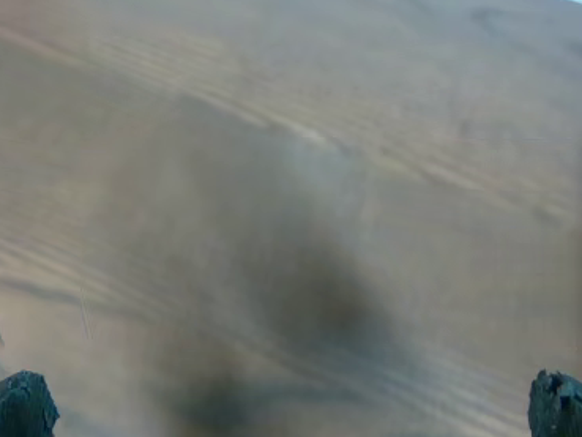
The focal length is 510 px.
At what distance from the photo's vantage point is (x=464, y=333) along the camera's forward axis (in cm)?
33.7

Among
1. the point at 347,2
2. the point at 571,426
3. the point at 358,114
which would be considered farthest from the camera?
the point at 347,2

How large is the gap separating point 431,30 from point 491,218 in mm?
225

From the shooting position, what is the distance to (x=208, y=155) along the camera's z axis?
386 millimetres

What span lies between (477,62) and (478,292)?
252mm

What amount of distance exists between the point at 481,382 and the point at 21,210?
0.319 m

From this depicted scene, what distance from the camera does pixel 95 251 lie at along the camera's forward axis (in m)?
0.330

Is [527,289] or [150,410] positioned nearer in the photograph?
[150,410]

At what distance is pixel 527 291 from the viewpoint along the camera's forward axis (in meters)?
0.362

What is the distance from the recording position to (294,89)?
17.28 inches

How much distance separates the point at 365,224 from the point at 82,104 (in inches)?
9.27

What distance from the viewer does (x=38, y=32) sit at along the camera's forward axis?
432mm

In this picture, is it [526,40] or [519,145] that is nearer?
[519,145]

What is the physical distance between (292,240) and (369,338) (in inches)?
3.31

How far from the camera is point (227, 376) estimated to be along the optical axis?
299mm

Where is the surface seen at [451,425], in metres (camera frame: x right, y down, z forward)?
(0.096, 0.123, 0.303)

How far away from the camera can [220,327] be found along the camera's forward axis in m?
0.315

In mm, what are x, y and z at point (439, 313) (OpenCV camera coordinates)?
(99, 63, 343)

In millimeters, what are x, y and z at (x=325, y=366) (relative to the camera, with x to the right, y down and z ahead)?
(21, 90, 312)

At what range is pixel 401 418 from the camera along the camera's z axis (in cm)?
30.1

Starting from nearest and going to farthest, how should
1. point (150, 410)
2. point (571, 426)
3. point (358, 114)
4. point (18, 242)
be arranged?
point (571, 426) < point (150, 410) < point (18, 242) < point (358, 114)

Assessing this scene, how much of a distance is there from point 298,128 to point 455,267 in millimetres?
162

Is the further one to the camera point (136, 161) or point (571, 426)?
point (136, 161)
